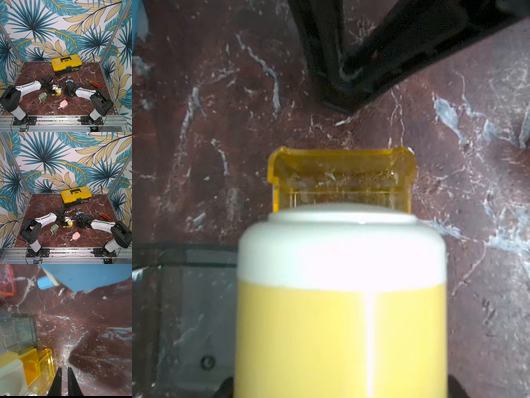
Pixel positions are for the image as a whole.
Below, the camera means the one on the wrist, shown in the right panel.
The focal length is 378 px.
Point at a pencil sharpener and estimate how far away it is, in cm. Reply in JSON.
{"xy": [340, 354], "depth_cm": 6.7}
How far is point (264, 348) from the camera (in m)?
0.07
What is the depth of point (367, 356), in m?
0.07
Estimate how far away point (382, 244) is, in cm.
7.1
